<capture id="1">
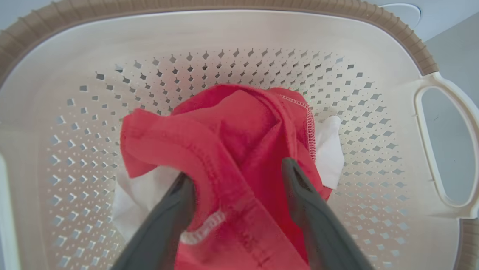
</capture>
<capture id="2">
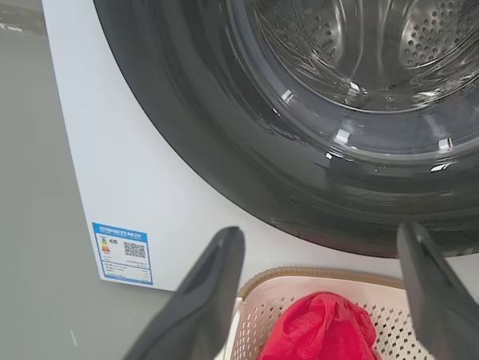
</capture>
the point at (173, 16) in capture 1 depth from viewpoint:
5.5 inches
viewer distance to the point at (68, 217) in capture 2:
30.1 inches
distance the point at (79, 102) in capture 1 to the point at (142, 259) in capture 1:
6.2 inches
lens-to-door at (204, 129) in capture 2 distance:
15.6 inches
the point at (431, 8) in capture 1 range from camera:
8.0 inches
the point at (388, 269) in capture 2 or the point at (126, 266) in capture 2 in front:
the point at (388, 269) in capture 2
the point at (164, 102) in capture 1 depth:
8.1 inches
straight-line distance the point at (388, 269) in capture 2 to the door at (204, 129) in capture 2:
12.0 inches
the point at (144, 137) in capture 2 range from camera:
18.2 inches
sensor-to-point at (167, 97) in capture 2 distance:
15.2 inches
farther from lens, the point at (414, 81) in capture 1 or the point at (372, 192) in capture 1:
the point at (372, 192) in capture 1
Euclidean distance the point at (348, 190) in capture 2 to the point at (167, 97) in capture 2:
7.8 inches
